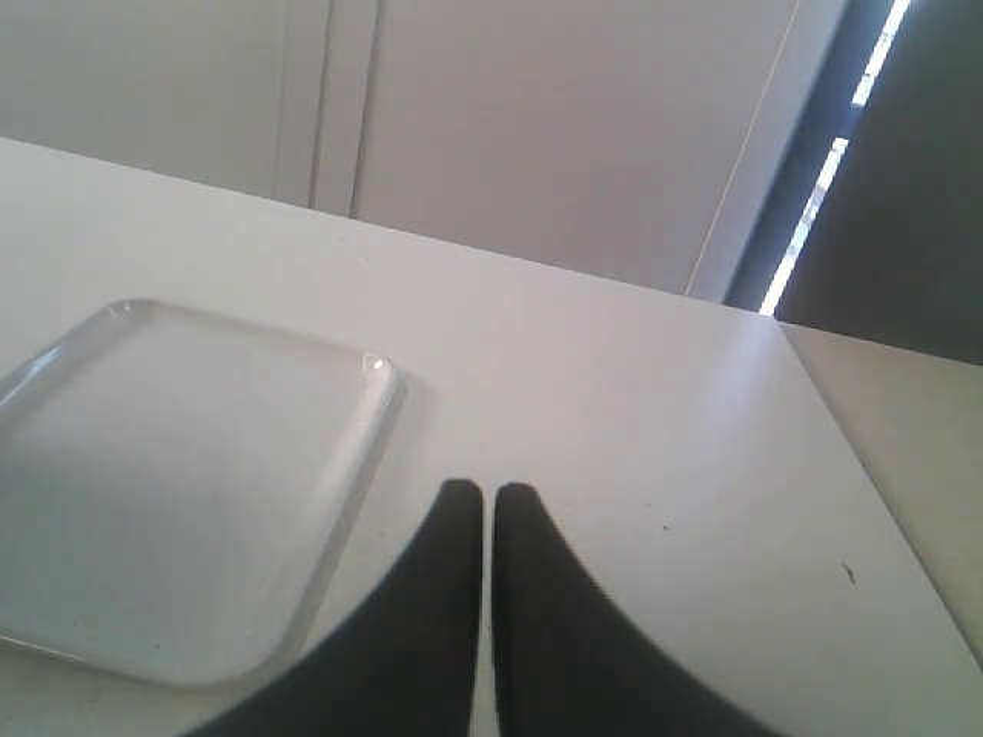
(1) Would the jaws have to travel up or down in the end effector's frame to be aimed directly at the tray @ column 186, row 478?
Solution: Down
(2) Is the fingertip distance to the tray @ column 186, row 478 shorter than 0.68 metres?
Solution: Yes
